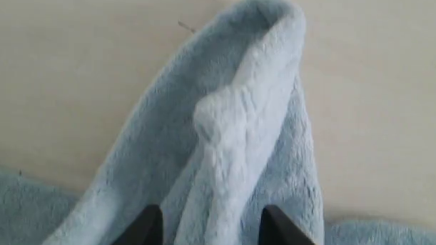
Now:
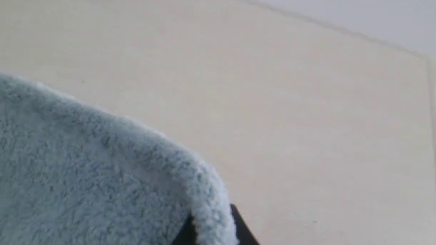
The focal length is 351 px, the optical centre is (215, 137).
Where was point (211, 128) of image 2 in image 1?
[430, 6]
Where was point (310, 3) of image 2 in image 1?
out of view
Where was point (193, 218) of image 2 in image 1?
on the gripper
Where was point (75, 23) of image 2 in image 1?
out of view
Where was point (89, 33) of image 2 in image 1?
out of view
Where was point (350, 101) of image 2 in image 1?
out of view
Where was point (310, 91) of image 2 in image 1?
out of view
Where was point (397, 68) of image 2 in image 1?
out of view
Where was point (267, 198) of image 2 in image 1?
out of view
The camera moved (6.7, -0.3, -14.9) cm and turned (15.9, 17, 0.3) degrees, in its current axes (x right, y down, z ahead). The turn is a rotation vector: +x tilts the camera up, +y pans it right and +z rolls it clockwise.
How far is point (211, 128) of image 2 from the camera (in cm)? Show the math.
In image 1: (430, 6)
Lens distortion: small
Corrected for the turn = (430, 6) rotated by (-15.9, -17, -0.3) degrees = (297, 117)
Disparity in x = 297 − 211 = 86 px
Pixels from centre = 297 − 215 = 82 px
Depth = (focal length × move right − pixels from centre × move ahead) / disparity = (351 × 6.7 − 82 × (-14.9)) / 86 = (2351.7 − (-1221.8)) / 86 = 3573.5 / 86 = 41.6 cm
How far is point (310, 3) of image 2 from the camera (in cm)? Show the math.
In image 1: out of view, so can't triangulate
Estimated depth ≈ 47.2 cm
